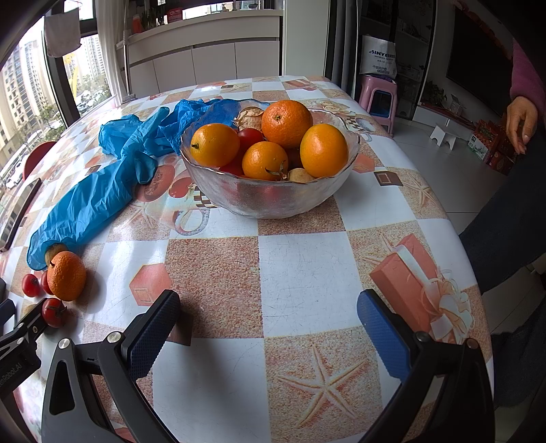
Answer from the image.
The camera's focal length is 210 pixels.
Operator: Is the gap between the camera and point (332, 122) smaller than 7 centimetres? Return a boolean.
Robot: false
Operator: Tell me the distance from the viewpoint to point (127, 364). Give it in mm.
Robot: It's about 50 millimetres away.
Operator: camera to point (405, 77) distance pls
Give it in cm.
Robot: Depth: 120.2 centimetres.
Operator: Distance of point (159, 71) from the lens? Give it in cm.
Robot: Around 100.0 centimetres.
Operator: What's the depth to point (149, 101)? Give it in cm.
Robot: Point (149, 101) sits about 36.4 centimetres away.
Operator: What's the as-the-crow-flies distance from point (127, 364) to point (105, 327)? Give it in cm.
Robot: The distance is about 8.1 centimetres.
